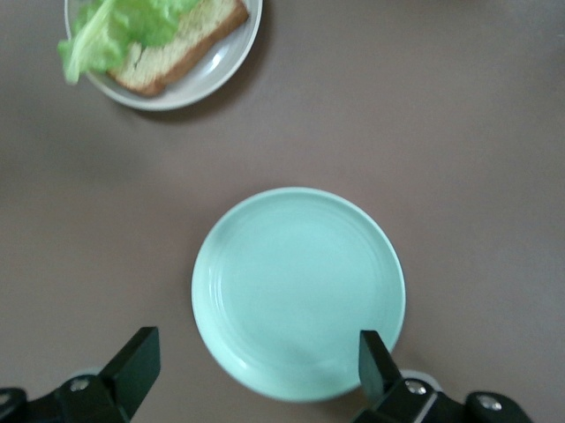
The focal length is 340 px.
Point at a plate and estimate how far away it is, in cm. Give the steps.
Pixel: (297, 270)
Edges: (225, 370), (368, 216)
Span in pixels = sqrt((368 - 225)^2 + (370 - 216)^2) = 210 px
True span: about 20.1 cm
Depth = focal length * true span / span in pixels = 340 * 20.1 / 210 = 32.5 cm
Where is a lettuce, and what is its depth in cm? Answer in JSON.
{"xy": [107, 25], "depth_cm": 31.3}
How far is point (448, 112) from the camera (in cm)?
32.3
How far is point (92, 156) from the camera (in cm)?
36.7
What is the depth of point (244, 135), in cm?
34.7
